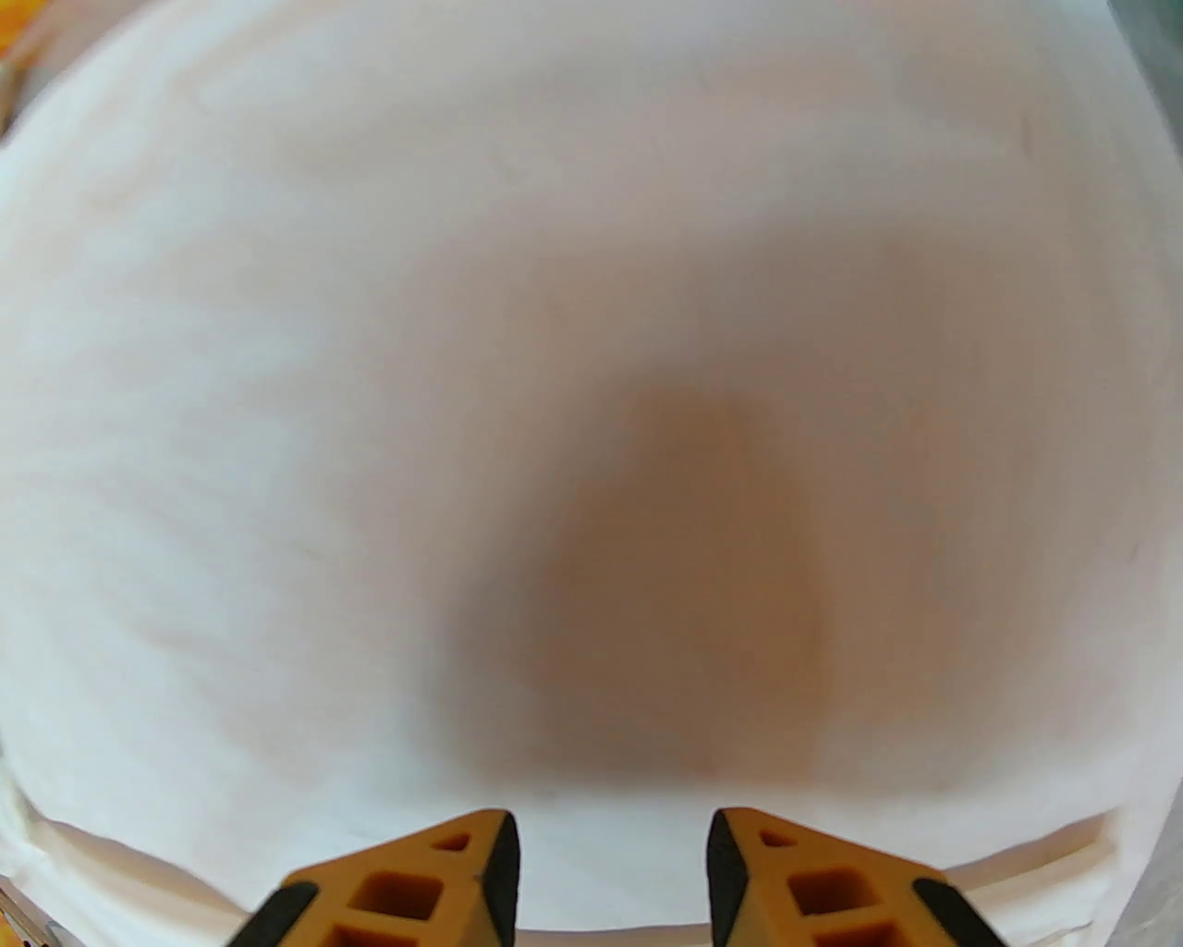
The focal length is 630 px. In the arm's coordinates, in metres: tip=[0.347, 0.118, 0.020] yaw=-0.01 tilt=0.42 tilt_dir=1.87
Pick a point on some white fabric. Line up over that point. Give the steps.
White fabric: at (610, 419)
Going straight down, the gripper lands at: (622, 772)
Offset right in the picture: about -0.002 m
Offset up in the picture: about 0.062 m
Picture right, in the arm's axes = (cos(yaw), sin(yaw)) = (cos(-0.01), sin(-0.01)) = (1.000, -0.010)
Picture up, in the arm's axes = (-sin(yaw), cos(yaw)) = (0.010, 1.000)
Move = offset right * picture right + offset up * picture up = -0.002 * (1.000, -0.010) + 0.062 * (0.010, 1.000) = (-0.001, 0.062) m
New position = tip + move = (0.347, 0.118) + (-0.001, 0.062) = (0.346, 0.180) m
Length of the move = sqrt((-0.001)^2 + 0.062^2) = 0.062 m
Lined up before moving (within 0.02 m)? 0.062 >= 0.02, so no
